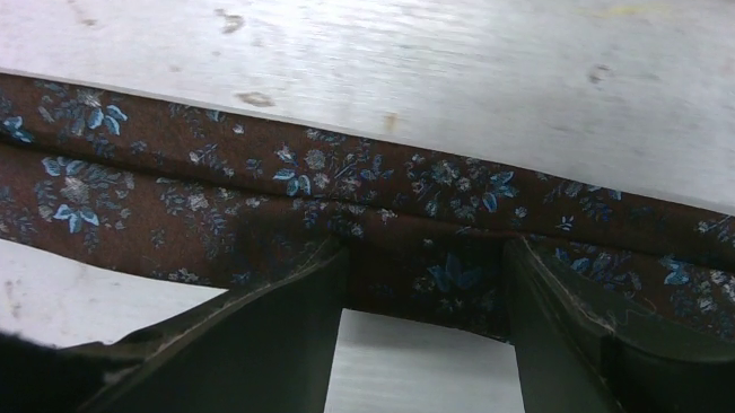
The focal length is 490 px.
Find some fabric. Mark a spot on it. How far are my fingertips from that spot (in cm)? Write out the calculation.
Where the fingertips would meet: pixel (424, 245), depth ≈ 14.9 cm
Fabric: pixel (123, 181), depth ≈ 15.2 cm
Forward = object depth − fingertip depth = 15.2 − 14.9 = 0.3 cm
Right of the fingertips ≈ -9.4 cm
Down from the fingertips ≈ -2.0 cm
Distance = √(forward² + right² + down²) = √(0.3² + (-9.4)² + (-2.0)²) = 9.6 cm
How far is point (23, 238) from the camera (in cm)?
15.7
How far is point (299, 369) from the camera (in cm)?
10.1
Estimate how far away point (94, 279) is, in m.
0.165
